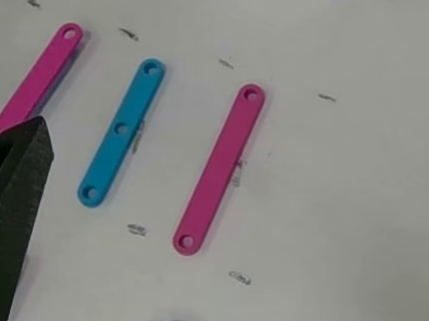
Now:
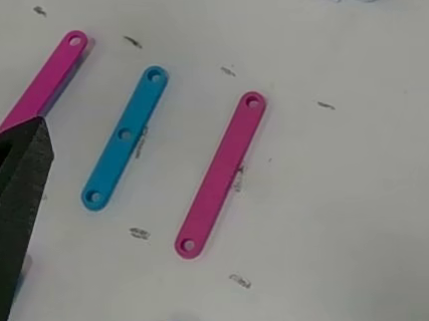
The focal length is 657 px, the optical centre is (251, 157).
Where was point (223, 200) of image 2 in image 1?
[222, 195]
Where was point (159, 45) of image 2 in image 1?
[155, 37]
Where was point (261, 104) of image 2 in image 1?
[260, 97]
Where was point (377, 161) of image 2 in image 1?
[378, 153]
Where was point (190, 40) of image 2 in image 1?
[187, 32]
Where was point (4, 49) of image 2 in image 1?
out of view
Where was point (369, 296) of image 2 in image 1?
[371, 292]
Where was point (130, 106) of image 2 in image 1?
[126, 100]
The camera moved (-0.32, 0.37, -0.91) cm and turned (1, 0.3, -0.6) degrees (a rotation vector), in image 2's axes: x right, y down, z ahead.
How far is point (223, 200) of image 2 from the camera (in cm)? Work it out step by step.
Same point in image 1: (222, 195)
Lens distortion: small
With the camera's turn undone = (222, 195) rotated by (-1, -0.3, 0.6) degrees = (218, 206)
Parallax in y = 206 - 200 = 6 px, too small to triangulate
Estimated depth ≈ 44.6 cm
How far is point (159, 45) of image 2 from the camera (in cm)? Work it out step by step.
Same point in image 1: (155, 37)
Lens distortion: small
With the camera's turn undone = (155, 37) rotated by (-1, -0.3, 0.6) degrees = (153, 48)
Parallax in x = 153 - 159 = -6 px, too small to triangulate
Estimated depth ≈ 50.8 cm
